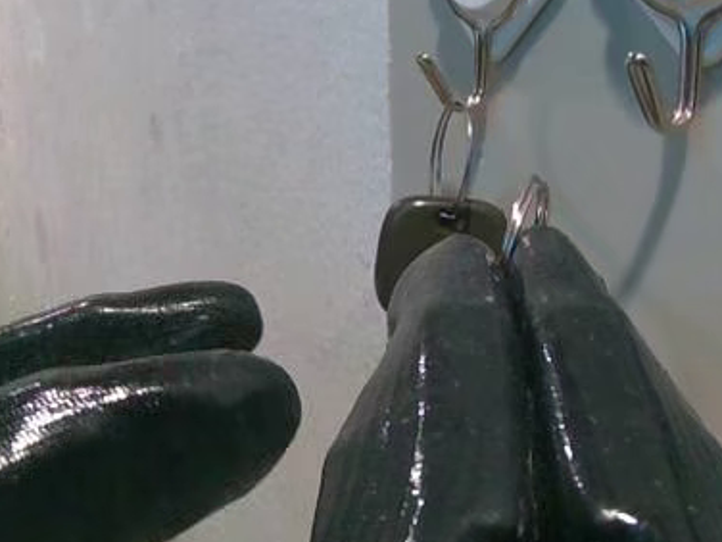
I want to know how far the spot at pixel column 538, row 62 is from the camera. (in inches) 6.5 inches
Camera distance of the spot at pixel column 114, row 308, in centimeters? 17.0 centimeters
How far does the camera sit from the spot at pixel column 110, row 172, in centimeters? 52.2 centimeters
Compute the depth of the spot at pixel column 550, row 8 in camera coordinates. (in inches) 6.3 inches
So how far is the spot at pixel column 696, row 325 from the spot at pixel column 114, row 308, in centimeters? 11.7 centimeters
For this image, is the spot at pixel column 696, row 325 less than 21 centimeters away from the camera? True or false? true
